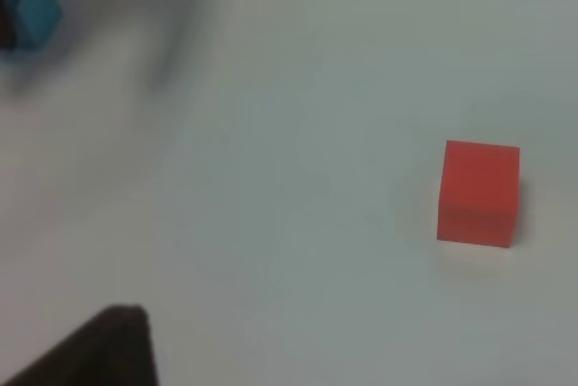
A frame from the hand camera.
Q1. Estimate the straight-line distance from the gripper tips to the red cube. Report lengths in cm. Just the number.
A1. 25.7

